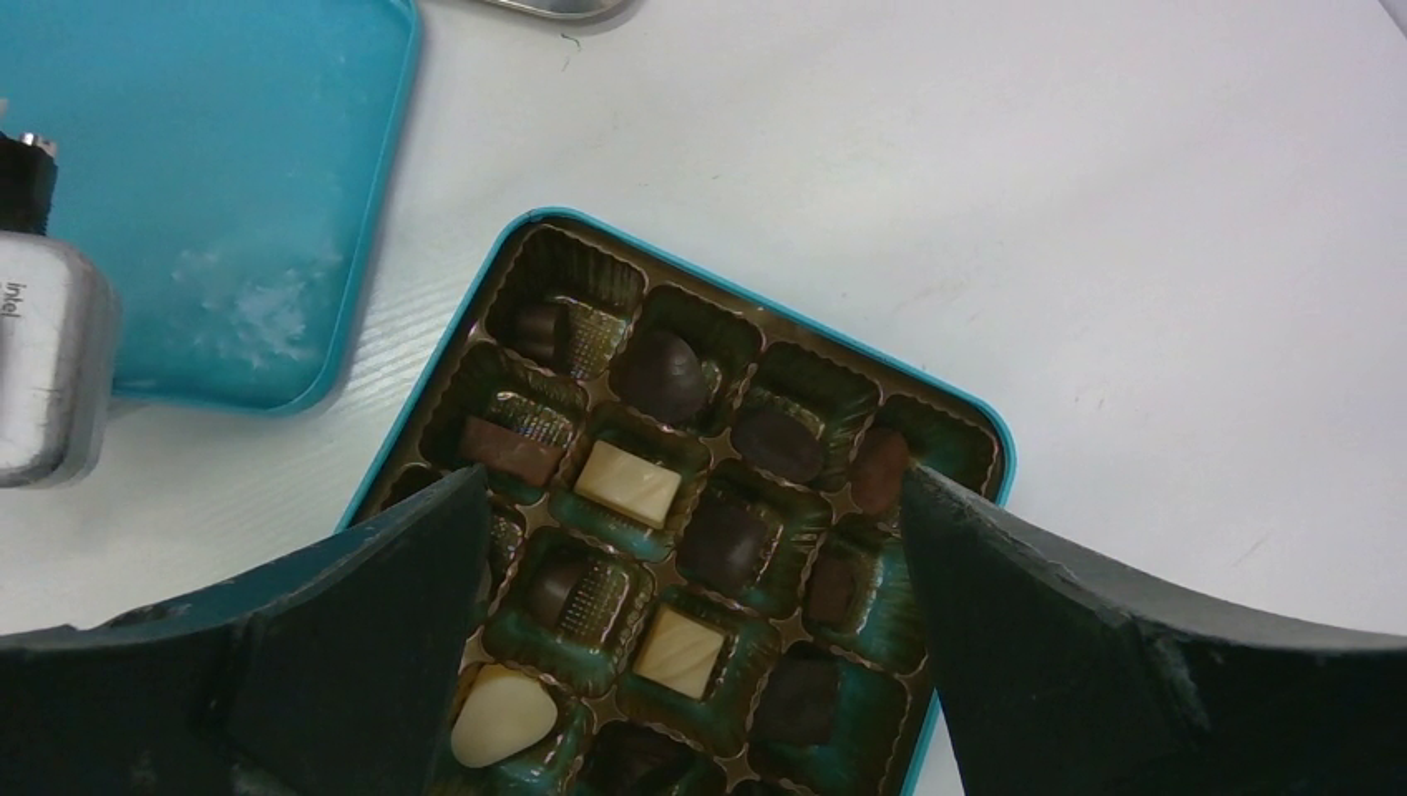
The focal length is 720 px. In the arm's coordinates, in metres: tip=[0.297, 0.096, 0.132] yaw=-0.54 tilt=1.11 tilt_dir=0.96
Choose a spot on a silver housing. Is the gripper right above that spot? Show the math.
Silver housing: pixel (40, 355)
Where the gripper would land: (651, 511)
Error right in the image ≈ -0.108 m
Error up in the image ≈ 0.015 m
Image right, in the arm's axes = (cos(yaw), sin(yaw)) = (cos(-0.54), sin(-0.54)) = (0.858, -0.514)
Image up, in the arm's axes = (-sin(yaw), cos(yaw)) = (0.514, 0.858)
Move = error right × image right + error up × image up = -0.108 × (0.858, -0.514) + 0.015 × (0.514, 0.858) = (-0.085, 0.068) m
Goal = tip + move = (0.297, 0.096) + (-0.085, 0.068) = (0.212, 0.164) m
Length of the move = √((-0.085)² + 0.068²) = 0.109 m
Lined up (within 0.02 m)? 0.109 ≥ 0.02, so no
